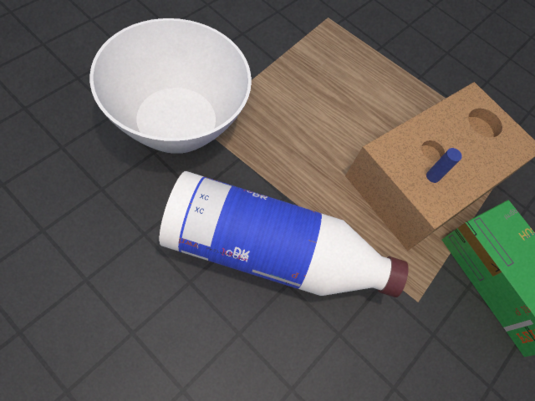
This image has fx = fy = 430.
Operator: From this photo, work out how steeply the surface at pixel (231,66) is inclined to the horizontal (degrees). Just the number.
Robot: 69
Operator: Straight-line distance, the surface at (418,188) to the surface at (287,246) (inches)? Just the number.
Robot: 5.0
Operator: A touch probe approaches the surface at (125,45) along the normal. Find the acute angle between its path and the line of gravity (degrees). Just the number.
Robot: 71
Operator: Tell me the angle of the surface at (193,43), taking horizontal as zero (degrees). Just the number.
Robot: 68
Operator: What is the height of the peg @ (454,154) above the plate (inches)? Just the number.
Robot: 1.4
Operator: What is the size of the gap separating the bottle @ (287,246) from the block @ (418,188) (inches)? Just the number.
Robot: 1.2
